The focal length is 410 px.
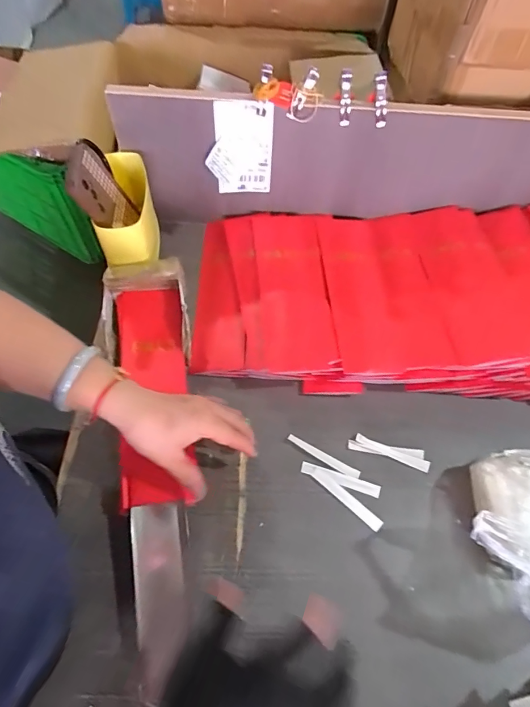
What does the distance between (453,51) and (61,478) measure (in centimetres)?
69.7

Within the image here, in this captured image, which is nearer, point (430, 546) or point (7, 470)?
point (7, 470)

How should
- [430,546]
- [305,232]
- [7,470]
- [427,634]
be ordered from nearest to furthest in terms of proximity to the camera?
[7,470] → [427,634] → [430,546] → [305,232]

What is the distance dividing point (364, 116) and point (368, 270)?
198 millimetres

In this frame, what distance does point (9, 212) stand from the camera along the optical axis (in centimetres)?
140.2

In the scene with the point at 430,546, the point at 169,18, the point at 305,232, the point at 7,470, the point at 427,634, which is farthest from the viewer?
the point at 169,18

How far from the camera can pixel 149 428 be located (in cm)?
38.8

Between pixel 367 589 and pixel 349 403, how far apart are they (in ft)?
0.685

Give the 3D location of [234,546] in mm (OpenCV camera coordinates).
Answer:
(-32, 204, 435)

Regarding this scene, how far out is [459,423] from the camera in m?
0.522

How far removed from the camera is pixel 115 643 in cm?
39.6

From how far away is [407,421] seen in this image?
0.523m

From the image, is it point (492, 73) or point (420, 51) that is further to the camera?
point (420, 51)

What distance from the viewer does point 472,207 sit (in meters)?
0.640

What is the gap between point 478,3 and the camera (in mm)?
468

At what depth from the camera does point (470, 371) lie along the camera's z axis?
19.93 inches

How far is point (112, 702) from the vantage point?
0.371 meters

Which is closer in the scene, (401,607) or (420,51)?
(401,607)

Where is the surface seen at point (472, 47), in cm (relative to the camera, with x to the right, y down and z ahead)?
(25.6, -37.6, 50.6)

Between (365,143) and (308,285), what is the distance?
204 millimetres

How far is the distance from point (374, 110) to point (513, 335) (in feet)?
1.090

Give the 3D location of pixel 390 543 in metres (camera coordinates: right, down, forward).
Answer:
(0.137, 0.206, 0.447)

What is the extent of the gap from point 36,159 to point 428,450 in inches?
47.12
